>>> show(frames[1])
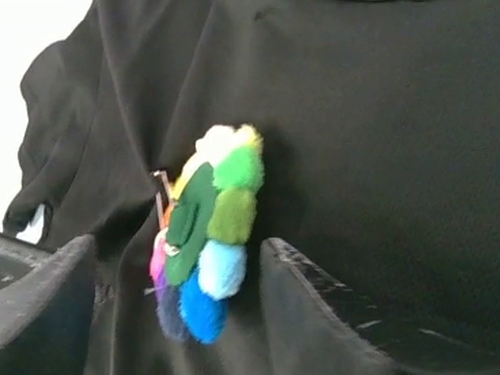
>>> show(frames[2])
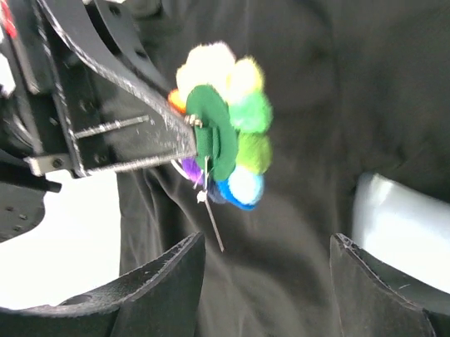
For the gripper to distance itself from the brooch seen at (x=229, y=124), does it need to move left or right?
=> Right.
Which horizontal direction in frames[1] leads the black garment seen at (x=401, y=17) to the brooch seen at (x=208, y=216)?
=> Left.
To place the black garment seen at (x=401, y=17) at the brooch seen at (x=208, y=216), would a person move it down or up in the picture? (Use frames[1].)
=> Down.
